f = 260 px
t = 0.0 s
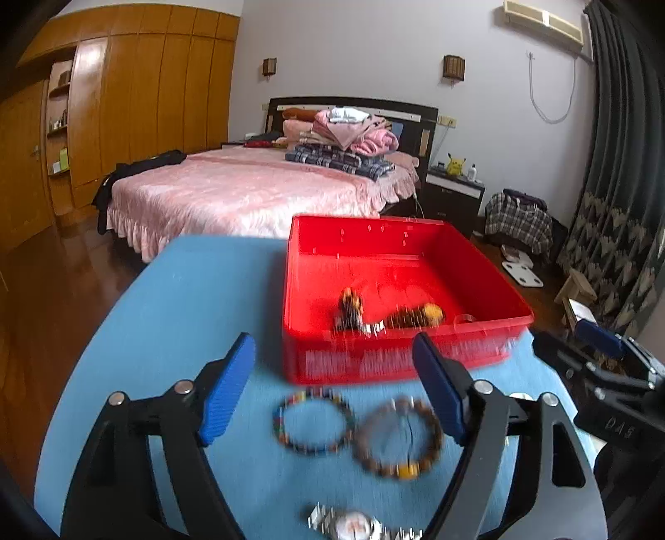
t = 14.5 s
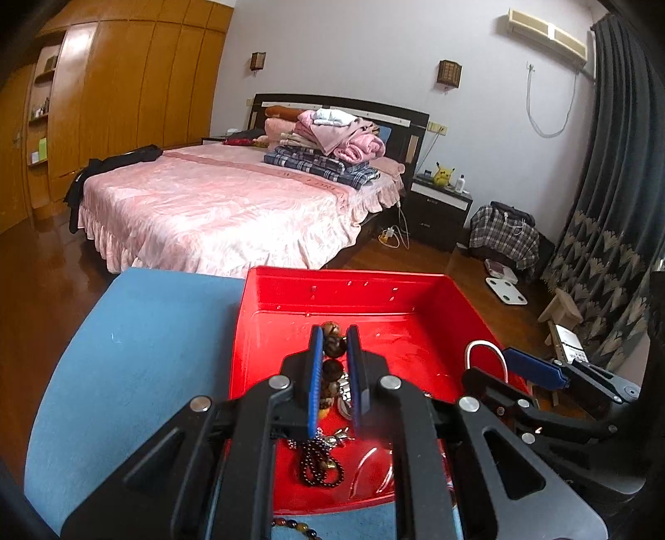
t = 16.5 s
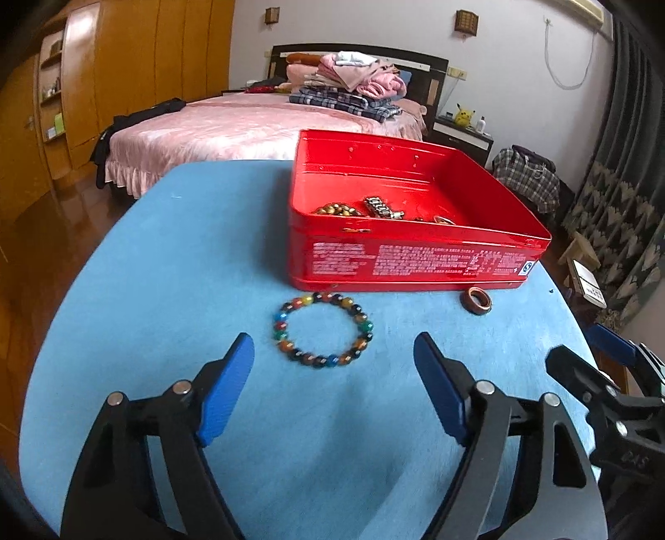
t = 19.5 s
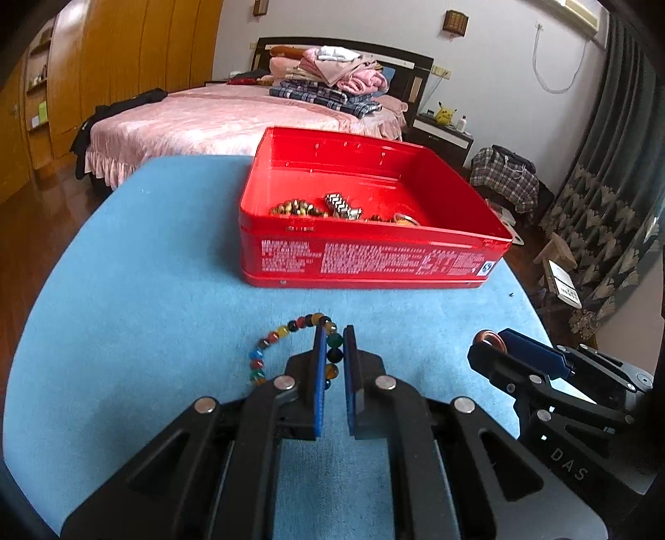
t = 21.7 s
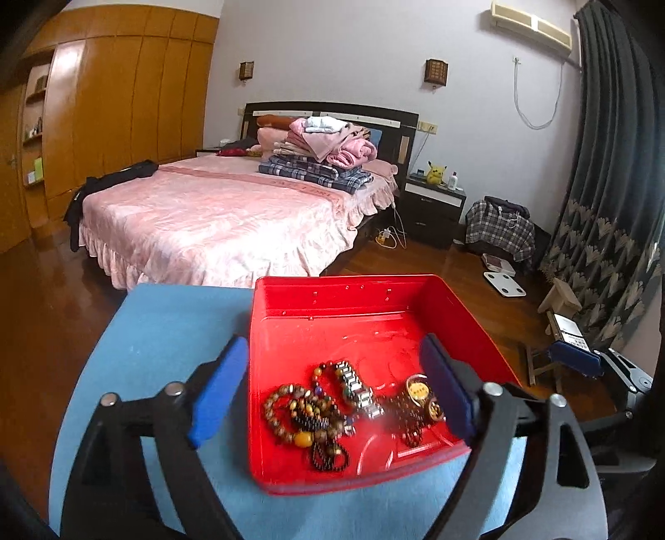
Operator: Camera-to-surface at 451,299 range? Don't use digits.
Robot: thirty-one centimetres
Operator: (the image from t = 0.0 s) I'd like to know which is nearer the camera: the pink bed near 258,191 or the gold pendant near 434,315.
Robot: the gold pendant
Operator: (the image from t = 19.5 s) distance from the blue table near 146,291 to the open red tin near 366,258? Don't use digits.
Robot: eighteen centimetres
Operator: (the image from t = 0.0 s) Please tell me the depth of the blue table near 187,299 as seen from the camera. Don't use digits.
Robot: twenty-eight centimetres
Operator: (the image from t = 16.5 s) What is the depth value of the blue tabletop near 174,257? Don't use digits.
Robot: twenty centimetres
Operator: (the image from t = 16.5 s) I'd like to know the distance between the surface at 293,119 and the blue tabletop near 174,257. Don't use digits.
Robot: ninety centimetres
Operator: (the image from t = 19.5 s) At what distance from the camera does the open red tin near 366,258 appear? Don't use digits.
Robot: nineteen centimetres
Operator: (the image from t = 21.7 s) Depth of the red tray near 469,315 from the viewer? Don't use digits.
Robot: twenty-seven centimetres
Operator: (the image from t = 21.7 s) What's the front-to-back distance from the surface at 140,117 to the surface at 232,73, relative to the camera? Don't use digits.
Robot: forty-one centimetres
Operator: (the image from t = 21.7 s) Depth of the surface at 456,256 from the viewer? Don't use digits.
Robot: one hundred eighty-six centimetres
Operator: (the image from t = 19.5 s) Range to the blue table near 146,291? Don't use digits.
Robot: seventeen centimetres
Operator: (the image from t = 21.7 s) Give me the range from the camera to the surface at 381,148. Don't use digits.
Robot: two hundred five centimetres
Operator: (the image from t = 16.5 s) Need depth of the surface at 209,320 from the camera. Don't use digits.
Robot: sixteen centimetres
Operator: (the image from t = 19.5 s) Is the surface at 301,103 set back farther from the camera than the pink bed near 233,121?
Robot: yes
